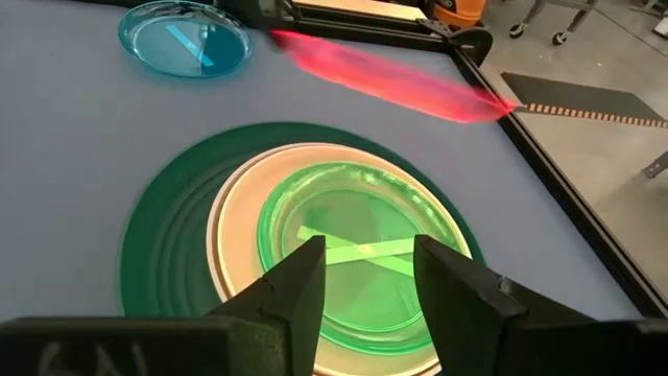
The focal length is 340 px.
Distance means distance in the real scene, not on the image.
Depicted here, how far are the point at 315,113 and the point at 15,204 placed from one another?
0.927 ft

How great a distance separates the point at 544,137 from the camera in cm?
219.6

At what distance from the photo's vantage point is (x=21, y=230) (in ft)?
0.78

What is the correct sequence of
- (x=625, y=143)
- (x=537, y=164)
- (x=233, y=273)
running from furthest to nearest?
(x=625, y=143) → (x=537, y=164) → (x=233, y=273)

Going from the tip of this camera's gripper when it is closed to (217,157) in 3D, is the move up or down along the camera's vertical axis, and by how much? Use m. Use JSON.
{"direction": "up", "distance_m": 0.045}

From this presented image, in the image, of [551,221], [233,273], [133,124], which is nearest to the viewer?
[233,273]

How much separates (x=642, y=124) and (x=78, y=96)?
140.52 inches

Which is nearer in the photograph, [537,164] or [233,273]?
[233,273]

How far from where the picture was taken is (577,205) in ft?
1.26

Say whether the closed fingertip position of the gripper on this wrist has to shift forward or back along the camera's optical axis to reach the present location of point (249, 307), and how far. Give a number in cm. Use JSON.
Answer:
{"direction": "back", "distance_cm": 4.8}

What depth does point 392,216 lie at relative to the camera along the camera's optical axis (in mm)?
278

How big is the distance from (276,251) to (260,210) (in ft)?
0.11

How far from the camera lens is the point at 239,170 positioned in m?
0.25

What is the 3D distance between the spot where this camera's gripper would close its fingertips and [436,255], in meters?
0.03

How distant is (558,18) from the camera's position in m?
3.83

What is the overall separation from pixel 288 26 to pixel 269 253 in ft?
1.36

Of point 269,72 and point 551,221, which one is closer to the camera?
point 551,221

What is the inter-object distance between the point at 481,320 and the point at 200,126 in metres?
0.34

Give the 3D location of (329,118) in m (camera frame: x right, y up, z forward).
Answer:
(-0.007, 0.086, 0.401)

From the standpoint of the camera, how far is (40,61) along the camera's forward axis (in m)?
0.35

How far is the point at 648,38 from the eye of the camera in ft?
13.81

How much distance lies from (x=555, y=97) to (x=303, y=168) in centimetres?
296.3

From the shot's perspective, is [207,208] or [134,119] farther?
[134,119]

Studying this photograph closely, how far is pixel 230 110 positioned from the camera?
37.0 cm

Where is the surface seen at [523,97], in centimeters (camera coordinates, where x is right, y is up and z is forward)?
(137.7, 68.4, 245.1)

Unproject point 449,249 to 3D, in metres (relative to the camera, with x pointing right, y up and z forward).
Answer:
(0.032, -0.016, 0.093)

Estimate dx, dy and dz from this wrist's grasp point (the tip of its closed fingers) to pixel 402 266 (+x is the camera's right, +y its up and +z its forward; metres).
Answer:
(0.039, -0.037, 0.140)
